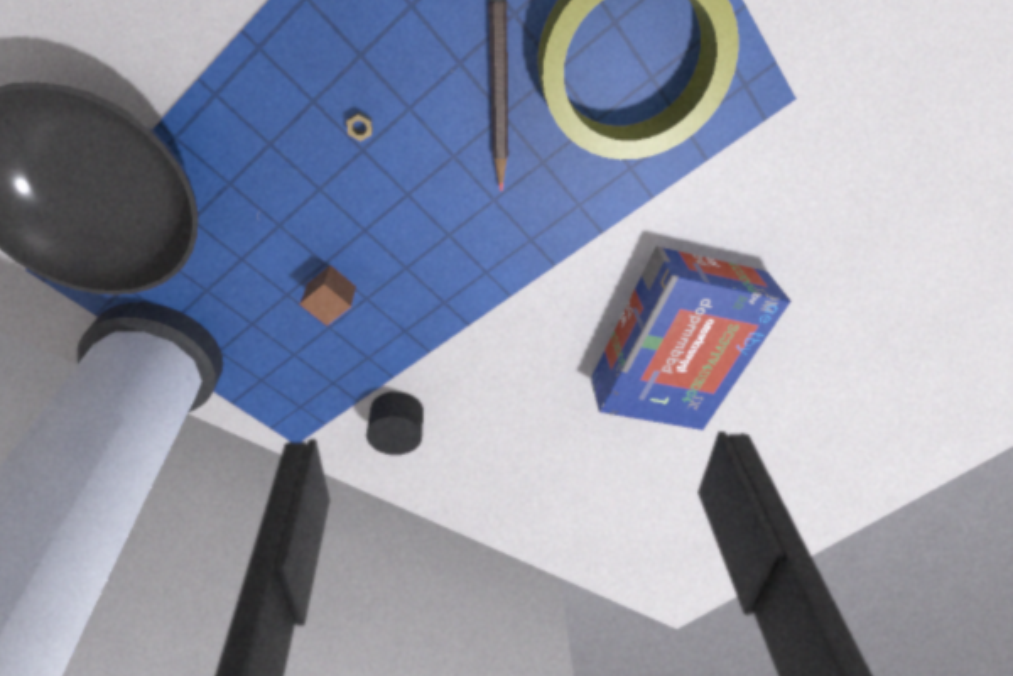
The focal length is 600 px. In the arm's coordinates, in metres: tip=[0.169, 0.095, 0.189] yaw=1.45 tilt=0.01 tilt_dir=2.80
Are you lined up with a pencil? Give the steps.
Pencil: pixel (498, 71)
Going straight down, the gripper lands at: (478, 96)
Gap right in the picture ≈ 0.010 m
Gap up in the picture ≈ 0.015 m
Picture right, in the arm's axes = (cos(yaw), sin(yaw)) = (cos(1.45), sin(1.45)) = (0.121, 0.993)
Picture up, in the arm's axes = (-sin(yaw), cos(yaw)) = (-0.993, 0.121)
Move = gap right * picture right + gap up * picture up = 0.010 * (0.121, 0.993) + 0.015 * (-0.993, 0.121) = (-0.014, 0.012) m
Target = tip + move = (0.169, 0.095) + (-0.014, 0.012) = (0.155, 0.107) m
Distance to move = sqrt((-0.014)^2 + 0.012^2) = 0.018 m
Lined up (within 0.02 m)? 0.018 < 0.02, so yes
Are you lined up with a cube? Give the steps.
Cube: pixel (328, 294)
Going straight down, the gripper lands at: (478, 96)
Gap right in the picture ≈ -0.094 m
Gap up in the picture ≈ -0.115 m
Picture right, in the arm's axes = (cos(yaw), sin(yaw)) = (cos(1.45), sin(1.45)) = (0.121, 0.993)
Picture up, in the arm's axes = (-sin(yaw), cos(yaw)) = (-0.993, 0.121)
Move = gap right * picture right + gap up * picture up = -0.094 * (0.121, 0.993) + (-0.115) * (-0.993, 0.121) = (0.103, -0.107) m
Target = tip + move = (0.169, 0.095) + (0.103, -0.107) = (0.272, -0.012) m
Distance to move = sqrt(0.103^2 + (-0.107)^2) = 0.149 m
Lined up (within 0.02 m)? 0.149 >= 0.02, so no
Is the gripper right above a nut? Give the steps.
Nut: pixel (357, 132)
Going straight down, the gripper lands at: (478, 96)
Gap right in the picture ≈ -0.067 m
Gap up in the picture ≈ -0.018 m
Picture right, in the arm's axes = (cos(yaw), sin(yaw)) = (cos(1.45), sin(1.45)) = (0.121, 0.993)
Picture up, in the arm's axes = (-sin(yaw), cos(yaw)) = (-0.993, 0.121)
Move = gap right * picture right + gap up * picture up = -0.067 * (0.121, 0.993) + (-0.018) * (-0.993, 0.121) = (0.010, -0.069) m
Target = tip + move = (0.169, 0.095) + (0.010, -0.069) = (0.179, 0.026) m
Distance to move = sqrt(0.010^2 + (-0.069)^2) = 0.070 m
Lined up (within 0.02 m)? 0.070 >= 0.02, so no
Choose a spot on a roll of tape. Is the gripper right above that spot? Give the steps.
Roll of tape: pixel (699, 85)
Going straight down, the gripper lands at: (478, 96)
Gap right in the picture ≈ 0.116 m
Gap up in the picture ≈ 0.009 m
Picture right, in the arm's axes = (cos(yaw), sin(yaw)) = (cos(1.45), sin(1.45)) = (0.121, 0.993)
Picture up, in the arm's axes = (-sin(yaw), cos(yaw)) = (-0.993, 0.121)
Move = gap right * picture right + gap up * picture up = 0.116 * (0.121, 0.993) + 0.009 * (-0.993, 0.121) = (0.005, 0.116) m
Target = tip + move = (0.169, 0.095) + (0.005, 0.116) = (0.174, 0.211) m
Distance to move = sqrt(0.005^2 + 0.116^2) = 0.116 m
Lined up (within 0.02 m)? 0.116 >= 0.02, so no
